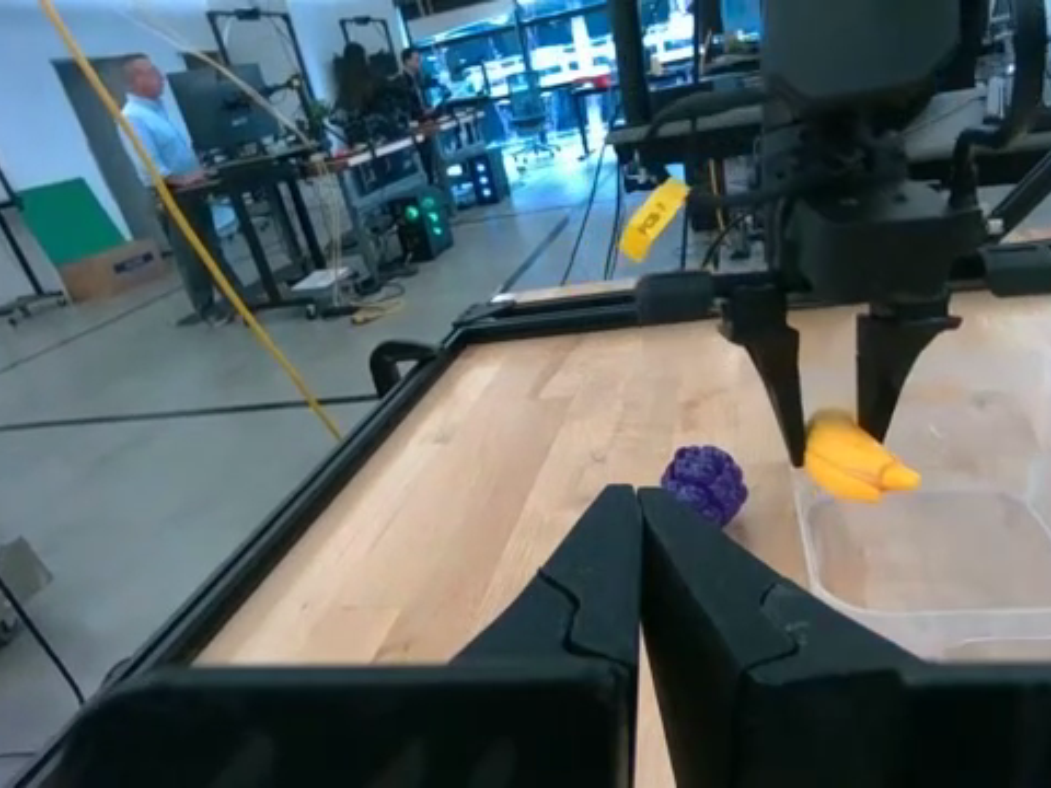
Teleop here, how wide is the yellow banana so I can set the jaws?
3.1 cm
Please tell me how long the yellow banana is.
4.6 cm
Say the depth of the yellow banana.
31.0 cm
